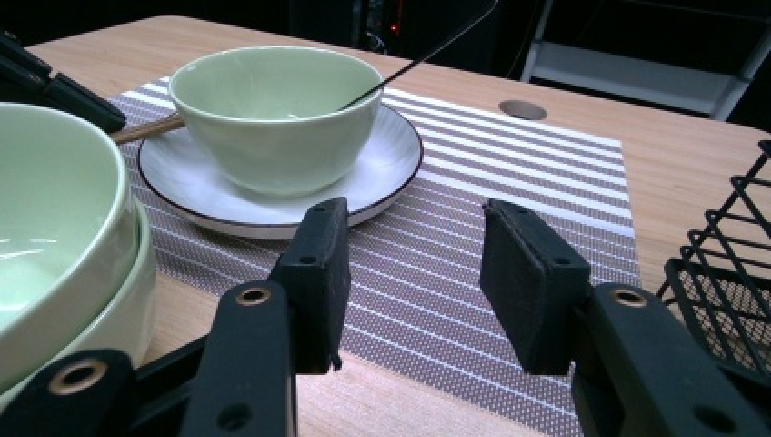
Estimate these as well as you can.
Which way should the bowl at pixel (260, 97) slide to get closer to the centre of the photo, right or left?
right
Which way should the camera pan to bring the bowl at pixel (260, 97) to the middle of the frame: left or right?
left
